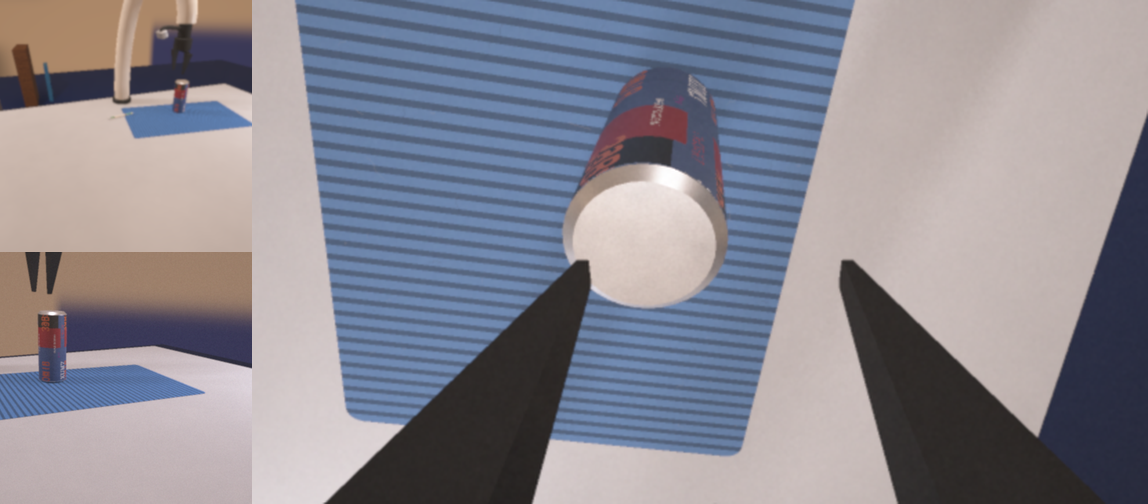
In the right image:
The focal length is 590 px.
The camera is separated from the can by 178mm.
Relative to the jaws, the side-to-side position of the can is 19mm left.
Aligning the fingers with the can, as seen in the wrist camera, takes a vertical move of 6mm up.
